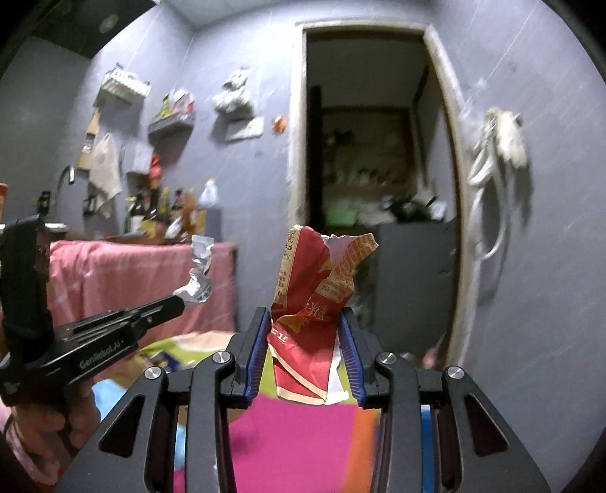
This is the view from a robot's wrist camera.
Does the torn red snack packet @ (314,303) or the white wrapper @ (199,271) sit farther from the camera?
white wrapper
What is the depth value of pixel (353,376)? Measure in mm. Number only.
79
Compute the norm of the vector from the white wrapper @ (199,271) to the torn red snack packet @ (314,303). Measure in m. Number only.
0.126
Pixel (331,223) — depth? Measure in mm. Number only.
1978
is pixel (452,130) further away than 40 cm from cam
Yes.
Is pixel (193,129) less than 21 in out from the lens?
No.
